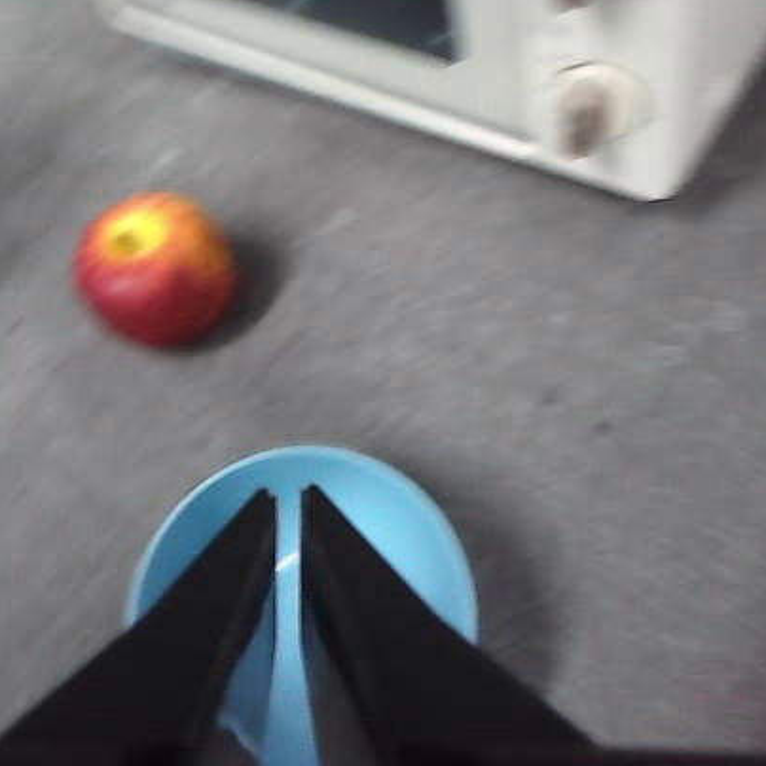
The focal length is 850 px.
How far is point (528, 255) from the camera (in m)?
0.412
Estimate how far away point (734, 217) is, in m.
0.397
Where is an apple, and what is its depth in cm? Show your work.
Location: (158, 266)
Opposite edges: (106, 209), (205, 333)
Apparent span = √((205 - 106)² + (333 - 209)²) = 159 px
True span ≈ 7.6 cm
Depth = focal length × true span / apparent span = 850 × 7.6 / 159 = 40.6 cm
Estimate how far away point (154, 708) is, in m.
0.070
